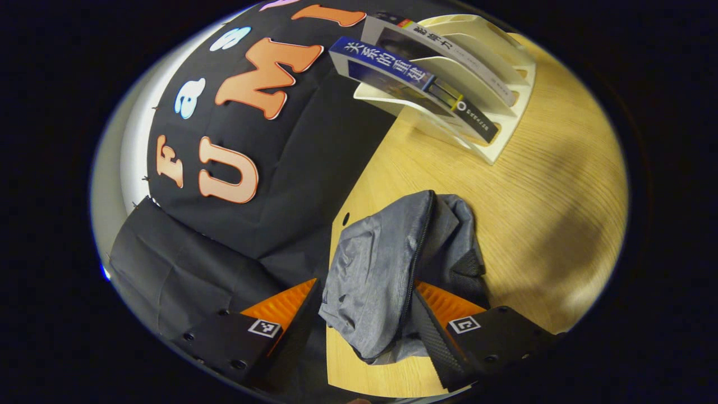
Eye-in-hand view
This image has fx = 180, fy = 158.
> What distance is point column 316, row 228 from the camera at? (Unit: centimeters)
87.2 cm
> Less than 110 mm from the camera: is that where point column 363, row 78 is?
Nope
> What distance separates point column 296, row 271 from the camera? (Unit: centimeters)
95.2 cm
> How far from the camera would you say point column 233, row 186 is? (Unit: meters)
0.669 m
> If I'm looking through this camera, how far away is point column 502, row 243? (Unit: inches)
5.8 in
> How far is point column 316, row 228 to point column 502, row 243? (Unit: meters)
0.817 m
